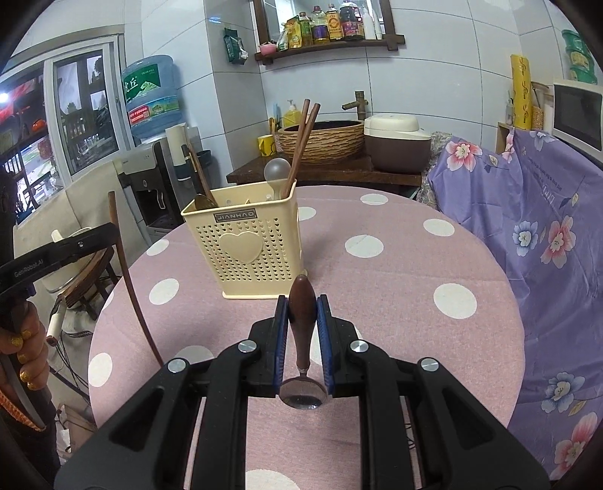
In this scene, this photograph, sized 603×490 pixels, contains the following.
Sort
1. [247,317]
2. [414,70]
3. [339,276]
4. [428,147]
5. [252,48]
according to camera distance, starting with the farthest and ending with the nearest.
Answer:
[252,48], [414,70], [428,147], [339,276], [247,317]

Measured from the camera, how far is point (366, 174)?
761 millimetres

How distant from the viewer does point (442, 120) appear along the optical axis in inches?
35.30

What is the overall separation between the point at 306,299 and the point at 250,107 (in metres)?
1.224

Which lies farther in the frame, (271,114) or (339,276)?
(271,114)

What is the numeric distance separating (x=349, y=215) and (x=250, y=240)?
11.93 inches

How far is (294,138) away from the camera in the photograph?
0.819 meters

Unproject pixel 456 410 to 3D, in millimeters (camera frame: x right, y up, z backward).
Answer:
(46, -50, -44)

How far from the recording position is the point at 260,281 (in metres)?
0.325

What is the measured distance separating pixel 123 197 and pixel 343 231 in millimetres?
1128

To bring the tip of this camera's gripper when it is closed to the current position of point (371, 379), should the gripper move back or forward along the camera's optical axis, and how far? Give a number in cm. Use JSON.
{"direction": "back", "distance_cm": 7.0}

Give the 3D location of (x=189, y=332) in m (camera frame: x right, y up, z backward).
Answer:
(-0.170, -0.134, -0.301)

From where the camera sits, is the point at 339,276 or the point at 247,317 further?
the point at 339,276

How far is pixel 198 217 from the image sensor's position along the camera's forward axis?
26.5cm

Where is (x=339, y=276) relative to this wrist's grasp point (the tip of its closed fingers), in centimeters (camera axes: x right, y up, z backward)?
(5.9, -1.7, -23.3)

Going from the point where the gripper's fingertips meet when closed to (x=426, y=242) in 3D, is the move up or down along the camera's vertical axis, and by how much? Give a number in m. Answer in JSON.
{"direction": "up", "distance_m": 0.037}

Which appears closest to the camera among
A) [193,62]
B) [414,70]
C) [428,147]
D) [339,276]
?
[339,276]

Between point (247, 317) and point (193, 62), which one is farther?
point (193, 62)

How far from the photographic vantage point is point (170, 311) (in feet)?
1.109

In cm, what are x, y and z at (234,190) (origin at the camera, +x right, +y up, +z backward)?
(-9.6, 7.4, -31.5)

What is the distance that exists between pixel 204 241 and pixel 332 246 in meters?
0.235

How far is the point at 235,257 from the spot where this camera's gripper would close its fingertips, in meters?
0.193

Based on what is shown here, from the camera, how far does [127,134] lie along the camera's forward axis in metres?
0.881

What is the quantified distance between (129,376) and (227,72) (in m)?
1.175

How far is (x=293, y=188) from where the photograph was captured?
270 mm

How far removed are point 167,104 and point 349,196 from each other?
35.09 inches

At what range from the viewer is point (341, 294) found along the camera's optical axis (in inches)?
13.02
